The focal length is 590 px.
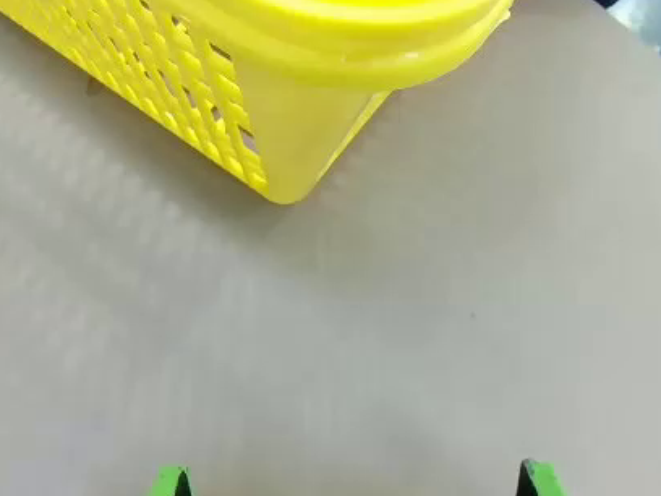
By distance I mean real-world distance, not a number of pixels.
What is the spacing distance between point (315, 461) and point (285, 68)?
0.170 m

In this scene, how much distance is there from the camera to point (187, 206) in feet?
0.880

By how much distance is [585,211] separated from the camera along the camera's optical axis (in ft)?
0.857

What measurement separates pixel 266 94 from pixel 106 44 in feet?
0.307

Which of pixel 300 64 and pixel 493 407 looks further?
pixel 493 407

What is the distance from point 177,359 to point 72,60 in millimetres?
158

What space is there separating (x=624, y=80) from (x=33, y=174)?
0.310 m

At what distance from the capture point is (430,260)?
0.847 ft

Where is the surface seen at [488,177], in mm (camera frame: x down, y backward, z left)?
(-33, -266, -73)

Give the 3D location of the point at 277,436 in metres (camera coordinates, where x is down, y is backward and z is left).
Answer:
(0.080, -0.241, 0.023)

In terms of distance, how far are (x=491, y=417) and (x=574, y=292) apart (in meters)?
0.068

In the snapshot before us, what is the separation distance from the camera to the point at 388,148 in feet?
0.890

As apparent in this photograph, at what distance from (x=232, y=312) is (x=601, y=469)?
18.0 centimetres

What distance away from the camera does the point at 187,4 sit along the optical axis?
127mm

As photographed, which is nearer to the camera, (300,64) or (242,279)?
(300,64)

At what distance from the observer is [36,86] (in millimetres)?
289

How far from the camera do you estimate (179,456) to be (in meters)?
0.240

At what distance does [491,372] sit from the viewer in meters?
0.245

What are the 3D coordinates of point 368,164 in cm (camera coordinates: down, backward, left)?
(-3.8, -27.0, -1.7)

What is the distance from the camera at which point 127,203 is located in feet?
0.885
